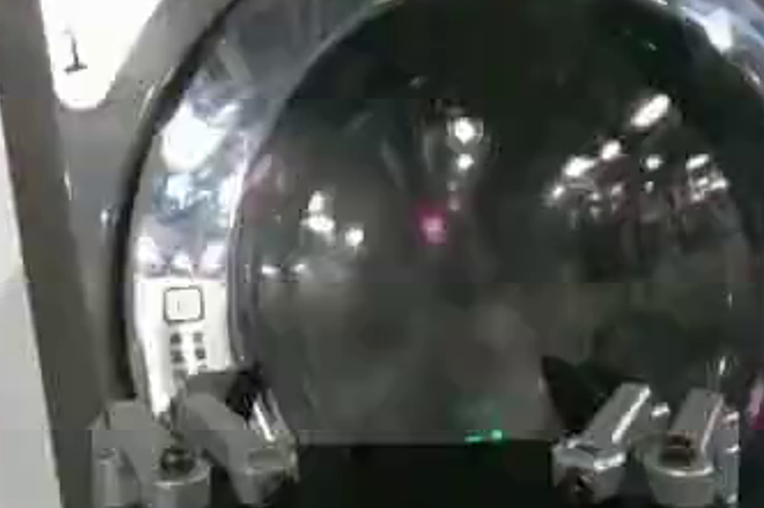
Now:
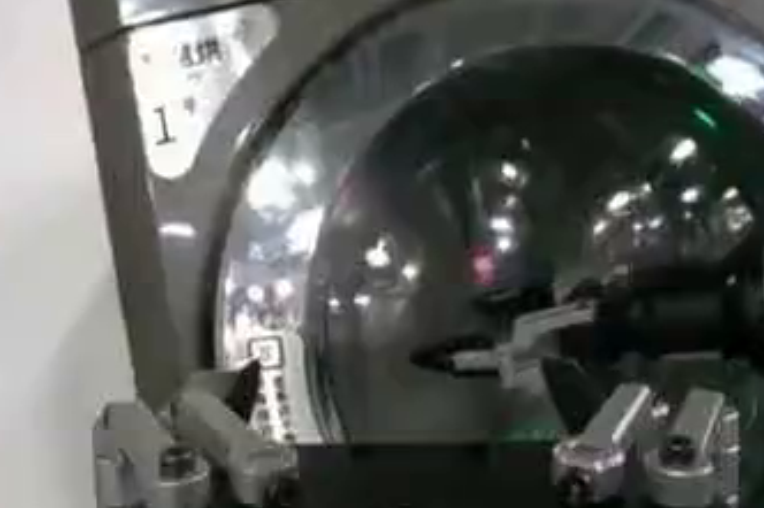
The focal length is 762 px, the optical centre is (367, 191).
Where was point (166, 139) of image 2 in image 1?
[77, 65]
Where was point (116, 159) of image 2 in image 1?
[18, 86]
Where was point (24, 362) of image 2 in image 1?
out of view
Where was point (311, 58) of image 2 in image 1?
out of view
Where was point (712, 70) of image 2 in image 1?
[684, 10]
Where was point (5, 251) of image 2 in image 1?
out of view
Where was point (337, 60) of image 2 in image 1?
out of view
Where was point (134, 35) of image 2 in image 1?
out of view
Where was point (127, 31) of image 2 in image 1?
out of view
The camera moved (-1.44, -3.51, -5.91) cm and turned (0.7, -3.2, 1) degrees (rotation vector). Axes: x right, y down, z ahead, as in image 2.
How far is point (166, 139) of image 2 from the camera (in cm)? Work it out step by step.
Same point in image 1: (77, 65)
Lens distortion: small
With the camera's turn undone = (77, 65) rotated by (-0.7, 3.2, -1) degrees = (123, 81)
Disparity in y = 81 - 139 = -58 px
Pixels from centre = 81 - 191 = -110 px
Depth = (focal length · move down - pixels from centre · move ahead) / disparity = (762 · (-3.51) - (-110) · (-5.91)) / (-58) = (-2674.62 - 650.1) / (-58) = -3324.72 / (-58) = 57.3 cm
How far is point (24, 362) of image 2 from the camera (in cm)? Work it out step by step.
Same point in image 1: out of view, so can't triangulate
Estimated depth ≈ 122.4 cm
